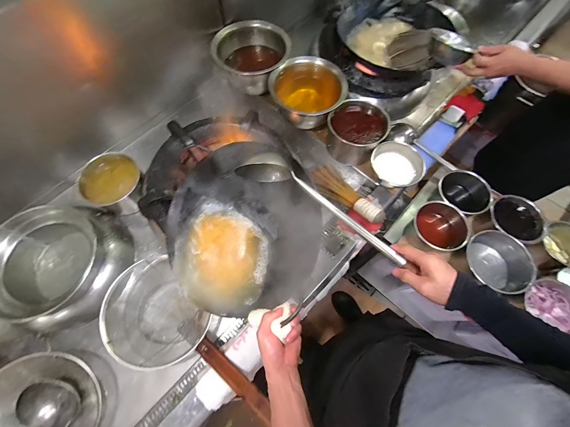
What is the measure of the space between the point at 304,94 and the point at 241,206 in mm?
513

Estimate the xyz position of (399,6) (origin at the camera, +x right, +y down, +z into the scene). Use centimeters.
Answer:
(45.4, -82.3, 100.6)

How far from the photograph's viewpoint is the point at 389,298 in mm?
1236

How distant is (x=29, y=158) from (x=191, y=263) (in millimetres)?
854

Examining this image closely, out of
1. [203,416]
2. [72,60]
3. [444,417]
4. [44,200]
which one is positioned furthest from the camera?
[72,60]

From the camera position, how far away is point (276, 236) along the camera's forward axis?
71.2cm

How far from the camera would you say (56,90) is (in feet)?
3.206

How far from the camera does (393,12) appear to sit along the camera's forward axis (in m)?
1.026

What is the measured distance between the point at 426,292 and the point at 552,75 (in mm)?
689

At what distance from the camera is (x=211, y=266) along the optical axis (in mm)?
671

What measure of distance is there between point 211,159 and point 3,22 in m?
0.854

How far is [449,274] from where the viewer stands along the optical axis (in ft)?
1.474

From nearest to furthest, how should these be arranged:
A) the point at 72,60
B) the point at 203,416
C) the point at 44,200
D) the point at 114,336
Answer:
the point at 203,416 < the point at 114,336 < the point at 44,200 < the point at 72,60

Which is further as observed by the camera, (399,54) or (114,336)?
(399,54)

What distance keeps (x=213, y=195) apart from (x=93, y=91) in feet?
2.632

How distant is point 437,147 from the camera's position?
40.42 inches

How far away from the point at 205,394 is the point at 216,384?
1.29 inches

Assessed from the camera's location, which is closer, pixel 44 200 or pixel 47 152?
pixel 44 200

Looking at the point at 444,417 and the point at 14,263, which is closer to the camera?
the point at 444,417

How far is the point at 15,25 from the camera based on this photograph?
832 mm

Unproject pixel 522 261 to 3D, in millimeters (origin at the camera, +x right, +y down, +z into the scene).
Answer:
(657, 133, 703)

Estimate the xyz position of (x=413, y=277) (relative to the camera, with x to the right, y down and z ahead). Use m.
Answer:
(0.242, 0.121, 0.478)

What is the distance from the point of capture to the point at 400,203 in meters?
1.095
